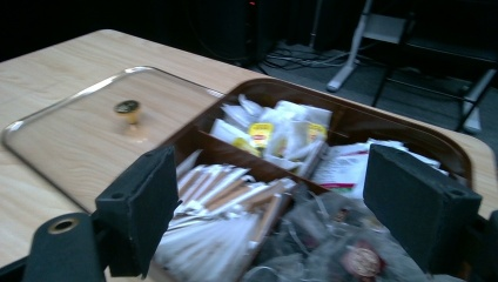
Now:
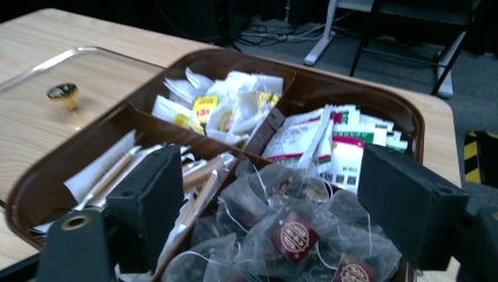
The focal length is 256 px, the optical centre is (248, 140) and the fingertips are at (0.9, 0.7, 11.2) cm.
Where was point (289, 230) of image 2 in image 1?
[358, 256]
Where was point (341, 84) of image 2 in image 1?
[385, 119]
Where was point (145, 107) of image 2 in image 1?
[204, 128]
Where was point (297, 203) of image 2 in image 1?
[360, 231]
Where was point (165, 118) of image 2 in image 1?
[225, 140]
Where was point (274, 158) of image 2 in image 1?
[325, 185]
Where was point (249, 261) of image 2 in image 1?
[317, 280]
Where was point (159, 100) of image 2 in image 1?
[219, 123]
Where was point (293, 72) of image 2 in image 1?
[339, 105]
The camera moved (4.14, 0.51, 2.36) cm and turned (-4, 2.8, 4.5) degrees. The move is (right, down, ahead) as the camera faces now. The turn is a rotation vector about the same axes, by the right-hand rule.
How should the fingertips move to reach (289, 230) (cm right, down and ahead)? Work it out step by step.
In image 1: (358, 256)
Lens distortion: small
With the camera's turn undone = (358, 256) rotated by (4, -2.8, -4.5) degrees = (348, 225)
Disparity in x = 348 − 289 = 59 px
Pixels from centre = 348 − 248 = 100 px
Depth = (focal length × move right − pixels from centre × move ahead) / disparity = (256 × 4.14 − 100 × 2.36) / 59 = (1059.84 − 236) / 59 = 823.84 / 59 = 14.0 cm
Right of the camera = (x − centre x) × depth / focal length = (289 − 248) × 14.0 / 256 = 2.2 cm
Down from the camera = (y − centre y) × depth / focal length = (230 − 140) × 14.0 / 256 = 4.9 cm
Offset = (right, down, depth) − fingertips = (2.2, 4.9, 14.0) − (0.9, 0.7, 11.2) = (1.3, 4.2, 2.8) cm
Is that point where the fingertips would close? no
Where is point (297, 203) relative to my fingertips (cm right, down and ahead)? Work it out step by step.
In image 1: (360, 231)
Lens distortion: small
With the camera's turn undone = (360, 231) rotated by (4, -2.8, -4.5) degrees = (349, 202)
Disparity in x = 349 − 297 = 52 px
Pixels from centre = 349 − 248 = 101 px
Depth = (focal length × move right − pixels from centre × move ahead) / disparity = (256 × 4.14 − 101 × 2.36) / 52 = (1059.84 − 238.36) / 52 = 821.48 / 52 = 15.8 cm
Right of the camera = (x − centre x) × depth / focal length = (297 − 248) × 15.8 / 256 = 3.0 cm
Down from the camera = (y − centre y) × depth / focal length = (203 − 140) × 15.8 / 256 = 3.9 cm
Offset = (right, down, depth) − fingertips = (3.0, 3.9, 15.8) − (0.9, 0.7, 11.2) = (2.1, 3.2, 4.6) cm
Is that point where the fingertips would close? no
